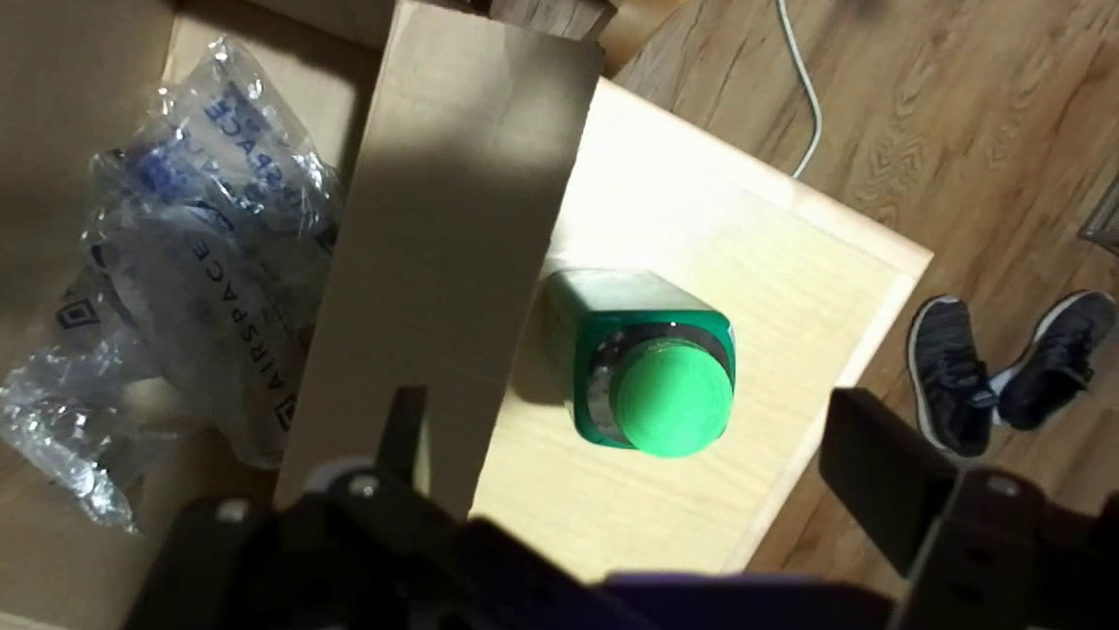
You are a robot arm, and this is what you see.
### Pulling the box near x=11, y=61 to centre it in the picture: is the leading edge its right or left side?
right

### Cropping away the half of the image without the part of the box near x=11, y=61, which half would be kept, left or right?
left

